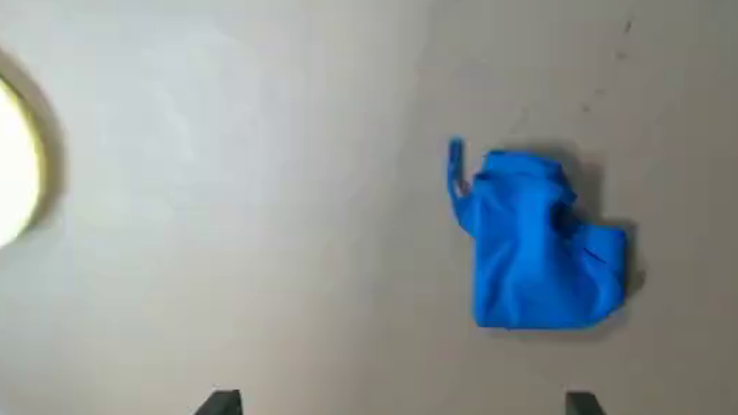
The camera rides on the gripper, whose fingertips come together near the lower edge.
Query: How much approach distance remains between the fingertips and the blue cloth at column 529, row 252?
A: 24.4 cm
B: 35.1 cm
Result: A
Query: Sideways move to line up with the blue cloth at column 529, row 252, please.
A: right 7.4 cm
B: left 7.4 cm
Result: A
